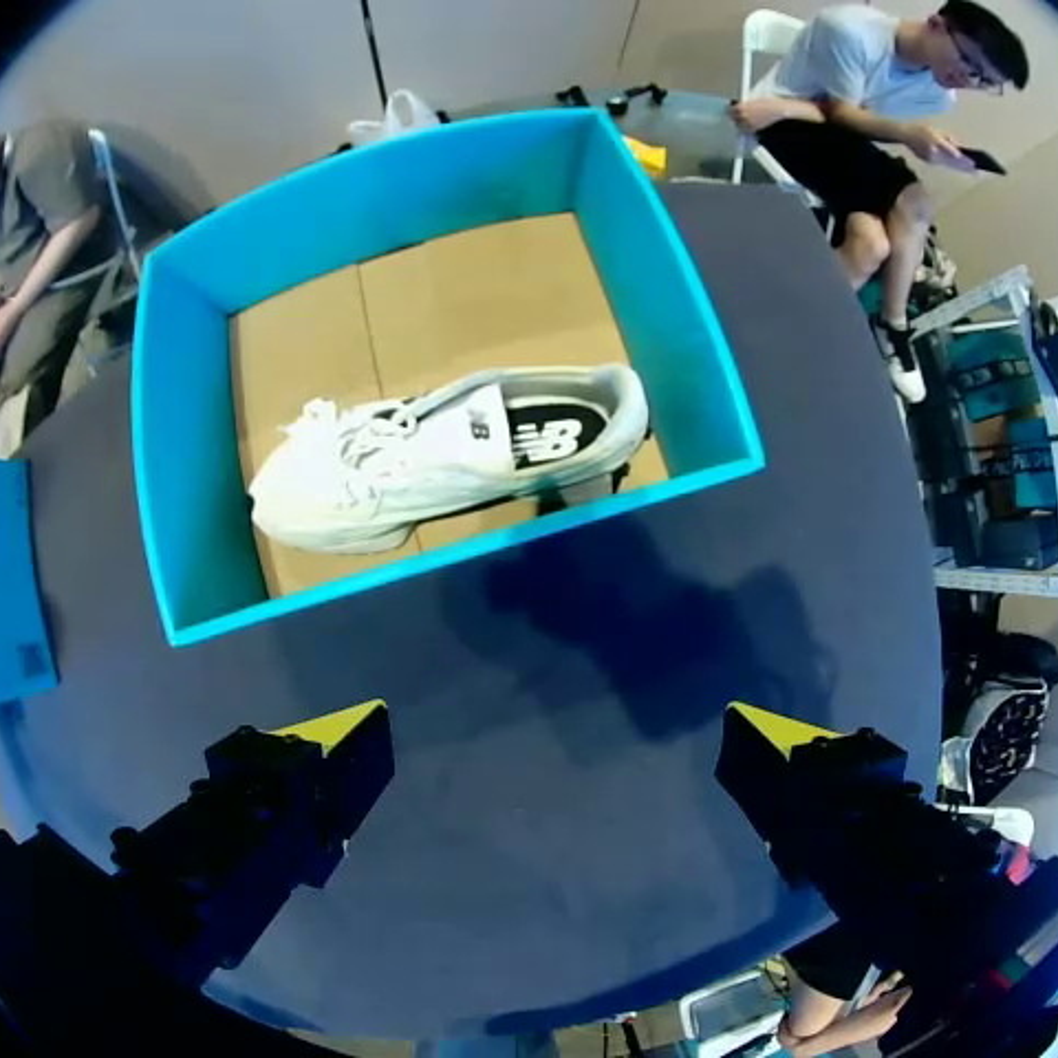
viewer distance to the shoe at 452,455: 10.3 inches
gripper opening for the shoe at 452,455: 3.0 inches
